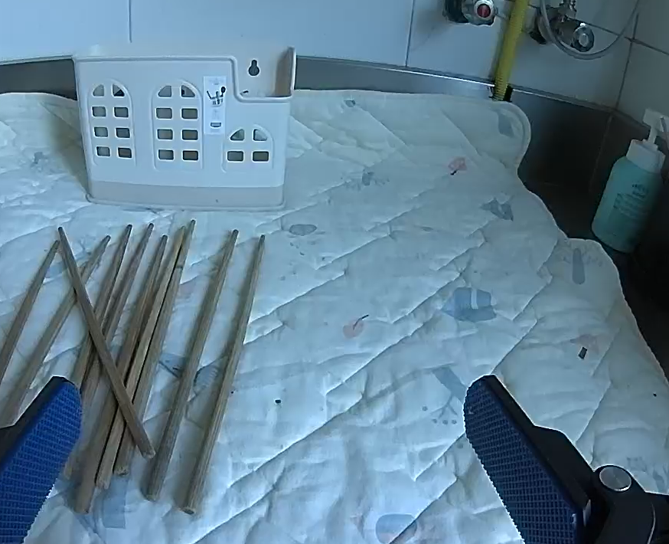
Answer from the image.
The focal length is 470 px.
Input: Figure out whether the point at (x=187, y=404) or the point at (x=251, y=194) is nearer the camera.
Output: the point at (x=187, y=404)
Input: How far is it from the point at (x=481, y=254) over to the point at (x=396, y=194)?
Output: Around 0.123 meters.
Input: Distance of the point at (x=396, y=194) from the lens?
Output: 0.487 meters from the camera.
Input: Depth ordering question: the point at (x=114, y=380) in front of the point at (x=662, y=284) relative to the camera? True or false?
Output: True.
